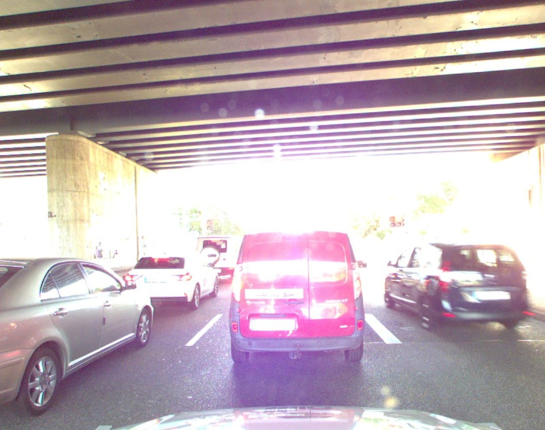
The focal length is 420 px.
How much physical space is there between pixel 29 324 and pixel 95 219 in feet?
34.4

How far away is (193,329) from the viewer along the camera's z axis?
7.82 meters

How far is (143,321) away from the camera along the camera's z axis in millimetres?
6608

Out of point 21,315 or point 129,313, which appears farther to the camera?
point 129,313

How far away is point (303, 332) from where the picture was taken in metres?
5.05

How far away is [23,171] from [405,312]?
1937cm

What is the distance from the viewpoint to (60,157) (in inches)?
504

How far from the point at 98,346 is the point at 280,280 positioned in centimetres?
232

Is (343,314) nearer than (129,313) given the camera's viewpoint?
Yes

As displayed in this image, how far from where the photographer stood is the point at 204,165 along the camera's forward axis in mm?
20223

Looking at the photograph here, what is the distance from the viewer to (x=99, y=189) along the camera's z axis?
46.1 feet

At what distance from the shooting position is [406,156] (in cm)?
1845

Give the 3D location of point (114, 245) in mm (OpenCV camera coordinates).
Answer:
(-5480, 1099, 14885)

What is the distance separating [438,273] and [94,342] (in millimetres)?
5242

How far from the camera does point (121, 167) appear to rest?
15.9m

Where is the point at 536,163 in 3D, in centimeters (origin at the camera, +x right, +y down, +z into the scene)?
(931, -177, 1454)

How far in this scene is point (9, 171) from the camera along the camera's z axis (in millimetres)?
21162

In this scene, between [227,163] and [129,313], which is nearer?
[129,313]

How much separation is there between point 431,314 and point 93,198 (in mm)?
10848

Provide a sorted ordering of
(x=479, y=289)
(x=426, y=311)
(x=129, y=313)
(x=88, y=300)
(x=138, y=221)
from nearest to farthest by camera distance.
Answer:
1. (x=88, y=300)
2. (x=129, y=313)
3. (x=479, y=289)
4. (x=426, y=311)
5. (x=138, y=221)

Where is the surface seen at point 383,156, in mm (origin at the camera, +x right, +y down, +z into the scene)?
(4903, -2494, 18463)

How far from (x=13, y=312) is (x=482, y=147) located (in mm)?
17455

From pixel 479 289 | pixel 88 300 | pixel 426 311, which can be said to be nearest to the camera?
pixel 88 300
